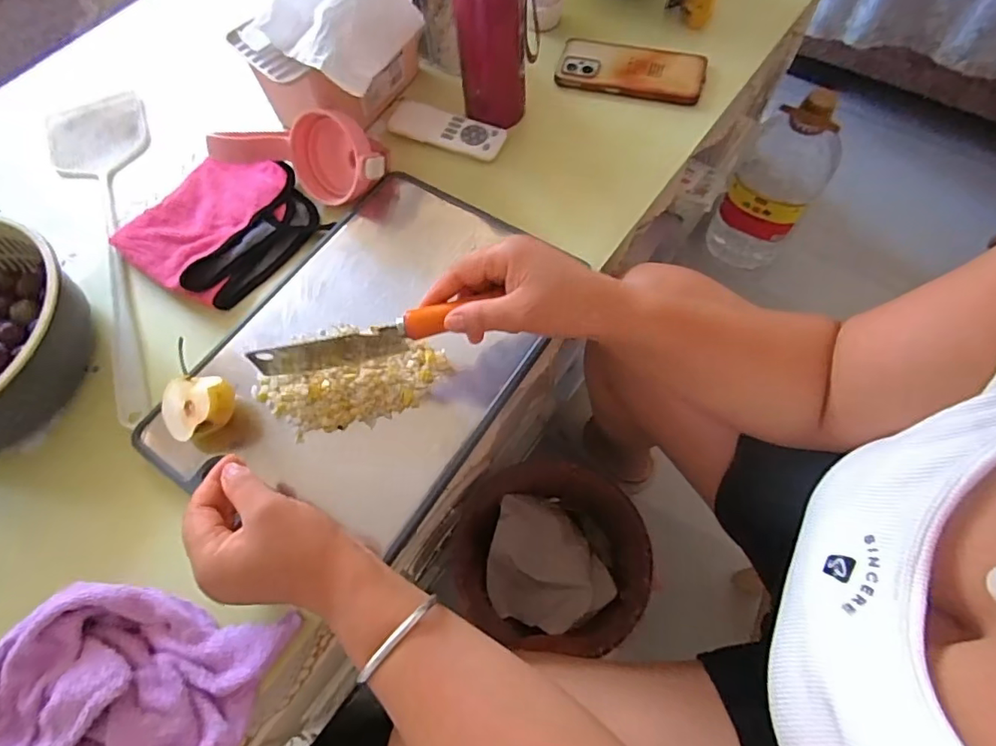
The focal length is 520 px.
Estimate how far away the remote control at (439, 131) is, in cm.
56.1
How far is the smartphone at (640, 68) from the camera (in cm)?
58.6
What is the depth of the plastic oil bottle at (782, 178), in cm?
91.6
